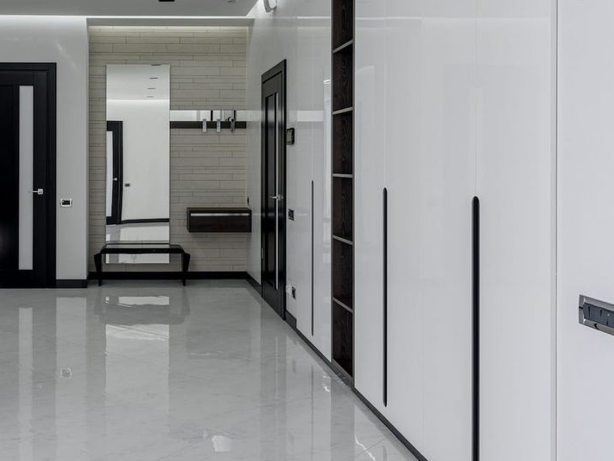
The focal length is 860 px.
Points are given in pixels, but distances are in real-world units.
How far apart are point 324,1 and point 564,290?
3548 mm

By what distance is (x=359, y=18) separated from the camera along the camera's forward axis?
16.8 feet

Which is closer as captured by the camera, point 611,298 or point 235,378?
point 611,298

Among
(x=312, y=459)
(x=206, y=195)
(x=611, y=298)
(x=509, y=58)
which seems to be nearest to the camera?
(x=611, y=298)

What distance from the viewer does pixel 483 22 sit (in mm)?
3402

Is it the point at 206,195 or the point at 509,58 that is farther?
the point at 206,195

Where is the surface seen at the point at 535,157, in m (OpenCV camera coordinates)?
(0.73, -0.25, 3.02)

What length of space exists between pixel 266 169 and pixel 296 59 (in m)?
2.17

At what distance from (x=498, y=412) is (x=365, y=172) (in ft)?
6.63

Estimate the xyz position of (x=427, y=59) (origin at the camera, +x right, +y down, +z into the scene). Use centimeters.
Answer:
(52, -78, 403)

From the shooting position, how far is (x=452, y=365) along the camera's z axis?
3.86m

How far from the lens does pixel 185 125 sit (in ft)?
33.6

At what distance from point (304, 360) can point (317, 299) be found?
0.45 meters

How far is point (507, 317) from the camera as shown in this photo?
3.31 metres

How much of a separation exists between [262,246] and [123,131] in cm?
224

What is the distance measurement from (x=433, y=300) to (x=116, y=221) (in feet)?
21.7

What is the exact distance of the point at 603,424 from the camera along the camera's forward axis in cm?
267

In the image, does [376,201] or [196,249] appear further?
[196,249]

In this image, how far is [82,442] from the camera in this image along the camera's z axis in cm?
434

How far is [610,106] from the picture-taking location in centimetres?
257

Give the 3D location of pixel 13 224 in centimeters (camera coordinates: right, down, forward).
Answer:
(-329, -6, 930)

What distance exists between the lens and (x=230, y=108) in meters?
10.3

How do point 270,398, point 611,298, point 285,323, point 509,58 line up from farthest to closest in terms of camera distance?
point 285,323 > point 270,398 > point 509,58 > point 611,298
